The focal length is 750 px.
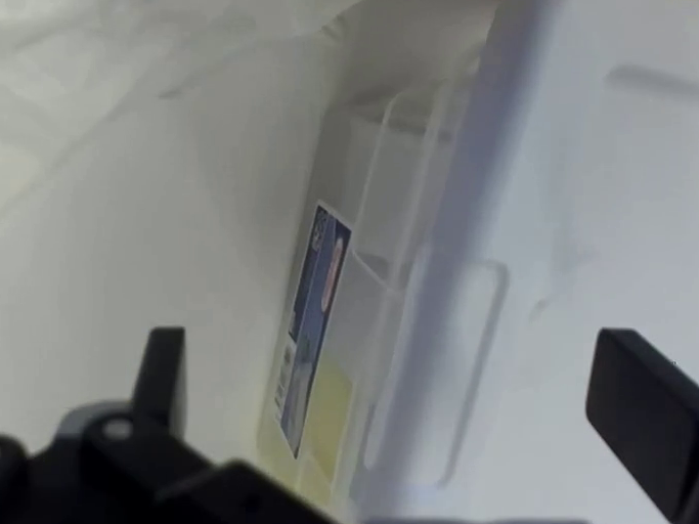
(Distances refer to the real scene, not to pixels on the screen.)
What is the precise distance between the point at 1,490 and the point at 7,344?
0.17 metres

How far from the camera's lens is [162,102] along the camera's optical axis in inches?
9.83

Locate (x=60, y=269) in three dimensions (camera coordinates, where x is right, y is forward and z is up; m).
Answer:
(-0.100, 0.250, -0.003)

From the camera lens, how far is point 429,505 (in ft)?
0.63

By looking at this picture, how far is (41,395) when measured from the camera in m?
0.26

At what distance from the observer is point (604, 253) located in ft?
0.65

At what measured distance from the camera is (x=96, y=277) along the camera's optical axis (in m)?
0.26

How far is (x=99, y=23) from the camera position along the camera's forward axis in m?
0.21

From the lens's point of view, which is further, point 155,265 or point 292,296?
point 292,296

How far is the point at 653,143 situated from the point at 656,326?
0.163 feet

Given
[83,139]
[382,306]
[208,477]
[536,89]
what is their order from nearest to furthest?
[208,477]
[536,89]
[382,306]
[83,139]

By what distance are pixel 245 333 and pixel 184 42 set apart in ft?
0.37

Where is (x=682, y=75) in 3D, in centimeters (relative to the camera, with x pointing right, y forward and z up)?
(7.8, 19.3, 4.4)

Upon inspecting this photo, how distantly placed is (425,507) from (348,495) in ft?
0.07

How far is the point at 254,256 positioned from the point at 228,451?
0.08m

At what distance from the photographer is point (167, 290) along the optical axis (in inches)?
10.59

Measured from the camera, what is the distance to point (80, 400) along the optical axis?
26.6 cm

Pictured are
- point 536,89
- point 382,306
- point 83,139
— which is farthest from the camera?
point 83,139

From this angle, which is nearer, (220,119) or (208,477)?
(208,477)

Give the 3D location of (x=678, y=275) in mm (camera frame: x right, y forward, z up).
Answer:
(85, 211, -4)

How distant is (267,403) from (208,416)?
0.079 feet

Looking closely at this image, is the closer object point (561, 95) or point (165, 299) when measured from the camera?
point (561, 95)

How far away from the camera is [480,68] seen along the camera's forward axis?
185 millimetres
